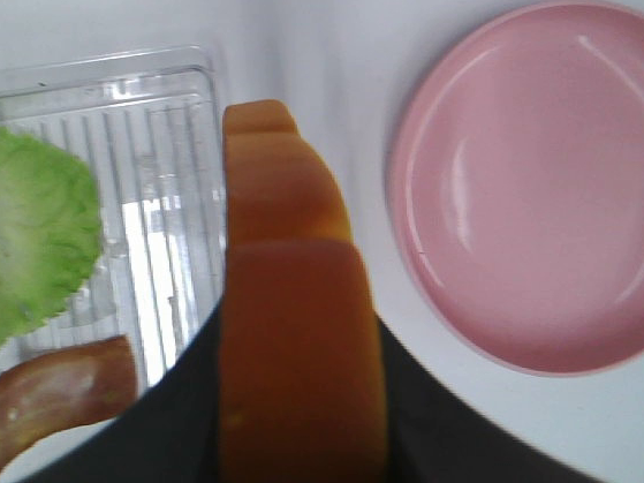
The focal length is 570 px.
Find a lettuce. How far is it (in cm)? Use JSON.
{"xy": [10, 204], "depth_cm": 29.9}
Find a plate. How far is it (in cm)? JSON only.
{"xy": [525, 175], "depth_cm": 34.0}
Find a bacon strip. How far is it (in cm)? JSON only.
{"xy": [80, 385], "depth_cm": 31.4}
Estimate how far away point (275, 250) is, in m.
0.077
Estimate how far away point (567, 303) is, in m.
0.345
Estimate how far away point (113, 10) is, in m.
0.314
